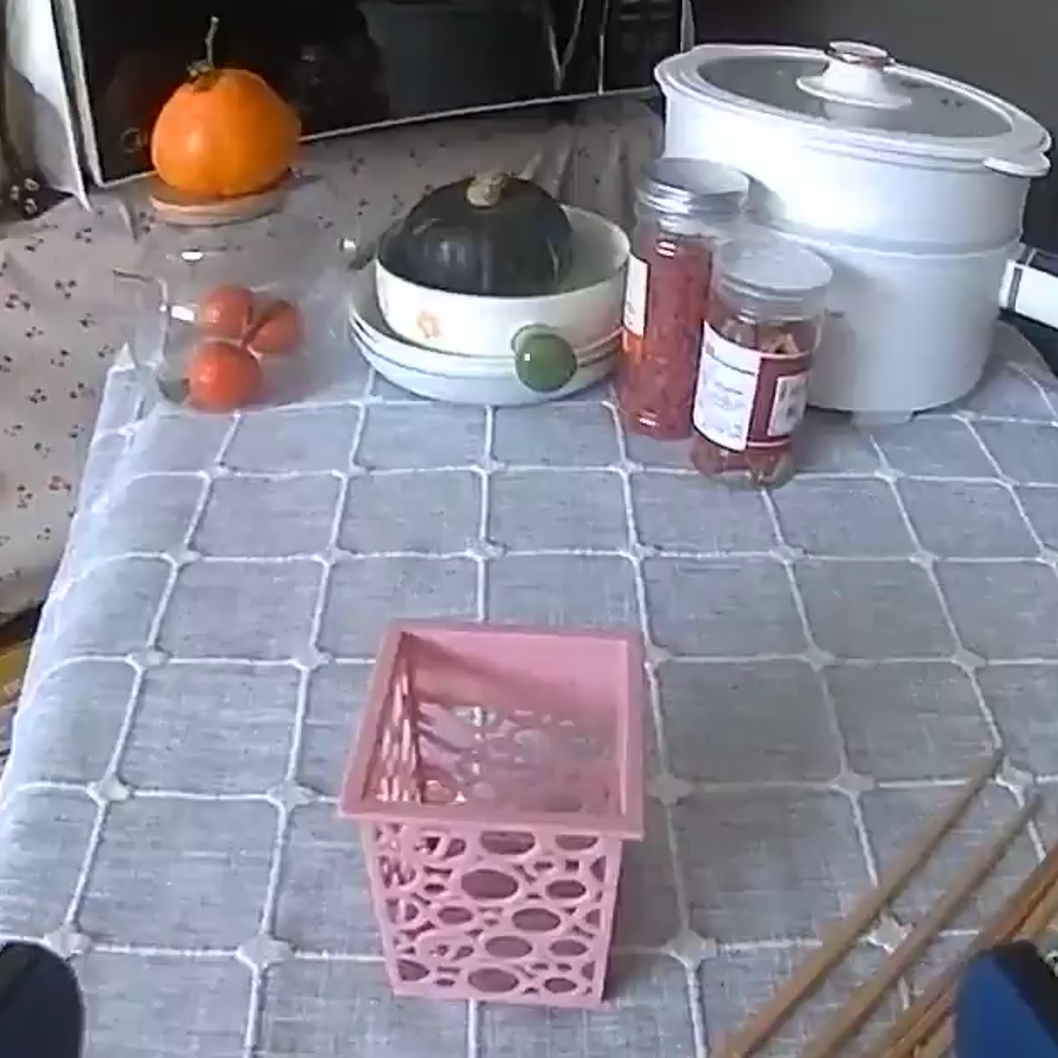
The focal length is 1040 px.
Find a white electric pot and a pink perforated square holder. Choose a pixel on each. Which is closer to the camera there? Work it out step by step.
White electric pot: pixel (901, 171), depth ~ 46.0 cm
Pink perforated square holder: pixel (496, 752), depth ~ 34.0 cm
Depths: 34.0 < 46.0
Closer to the camera: pink perforated square holder
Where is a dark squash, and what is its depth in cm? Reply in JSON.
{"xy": [496, 232], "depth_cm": 54.6}
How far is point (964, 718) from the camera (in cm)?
41.6
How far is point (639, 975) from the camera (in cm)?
33.3
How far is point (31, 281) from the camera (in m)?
0.623
